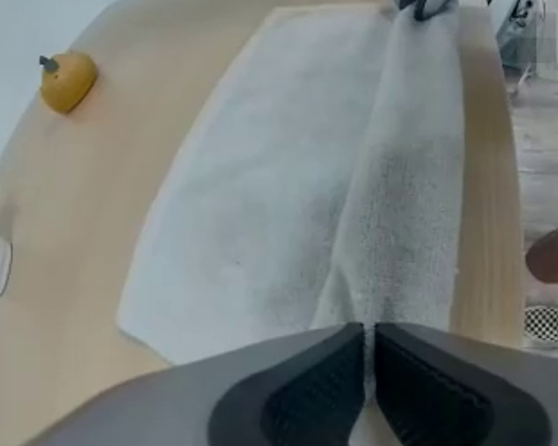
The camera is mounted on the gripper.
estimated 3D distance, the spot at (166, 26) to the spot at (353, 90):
13.7 in
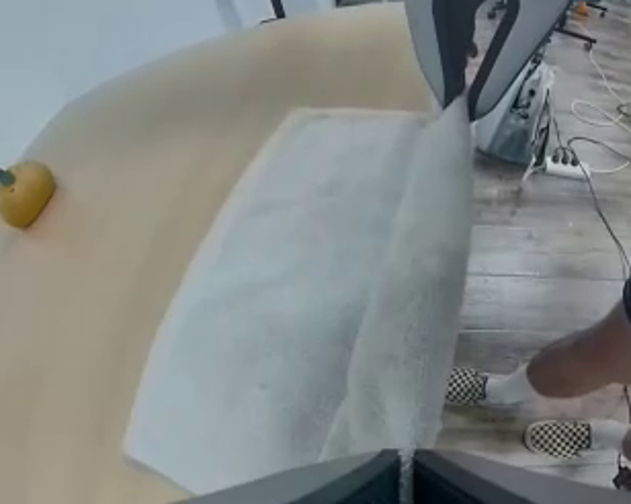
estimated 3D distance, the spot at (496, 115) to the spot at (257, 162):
41.1 in
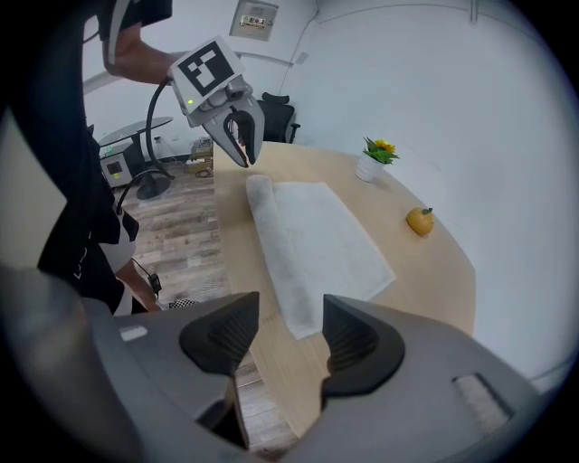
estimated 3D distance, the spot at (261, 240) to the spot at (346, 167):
20.5 in
